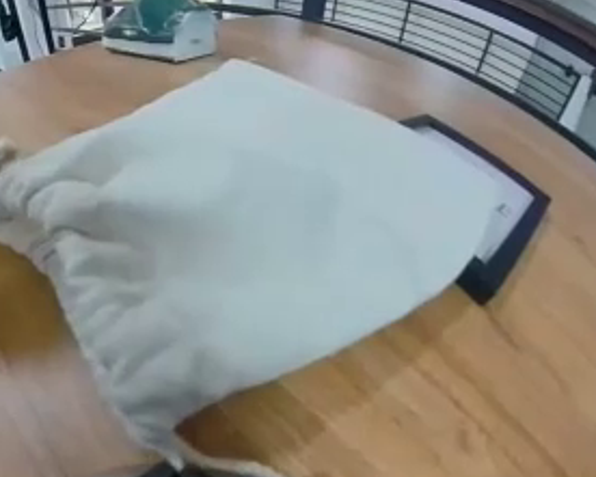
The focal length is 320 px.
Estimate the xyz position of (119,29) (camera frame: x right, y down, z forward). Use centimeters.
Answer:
(-22.6, -31.6, 39.8)

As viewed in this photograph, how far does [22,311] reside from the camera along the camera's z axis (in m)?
0.113

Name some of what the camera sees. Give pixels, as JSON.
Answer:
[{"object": "drawstring", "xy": [240, 469]}]

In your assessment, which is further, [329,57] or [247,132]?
[329,57]

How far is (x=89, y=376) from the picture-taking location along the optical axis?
0.336 feet

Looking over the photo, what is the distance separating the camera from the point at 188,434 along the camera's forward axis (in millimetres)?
100

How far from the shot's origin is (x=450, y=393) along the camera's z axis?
0.143m

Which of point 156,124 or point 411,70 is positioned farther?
point 411,70

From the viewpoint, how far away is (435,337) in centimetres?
16.4

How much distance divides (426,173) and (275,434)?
194 millimetres

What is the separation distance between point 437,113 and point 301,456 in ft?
1.450

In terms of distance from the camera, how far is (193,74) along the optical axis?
378 mm

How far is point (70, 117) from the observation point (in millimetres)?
263

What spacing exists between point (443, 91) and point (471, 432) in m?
0.541

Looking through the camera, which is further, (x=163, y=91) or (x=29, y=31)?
(x=29, y=31)

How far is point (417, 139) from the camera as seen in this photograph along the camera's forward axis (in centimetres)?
26.3

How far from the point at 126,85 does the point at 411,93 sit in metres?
0.373

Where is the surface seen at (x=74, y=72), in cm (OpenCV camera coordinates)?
(-28.2, -24.8, 36.8)
